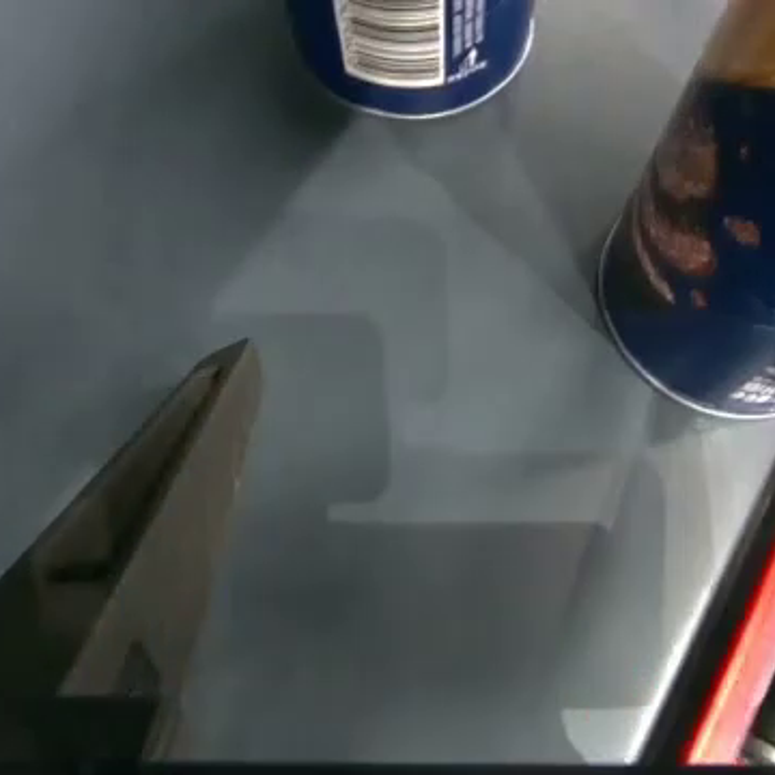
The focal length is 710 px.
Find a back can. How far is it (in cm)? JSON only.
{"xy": [412, 44], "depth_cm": 15.3}
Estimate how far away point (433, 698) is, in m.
0.146
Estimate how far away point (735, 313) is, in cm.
12.9
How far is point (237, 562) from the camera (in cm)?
15.3
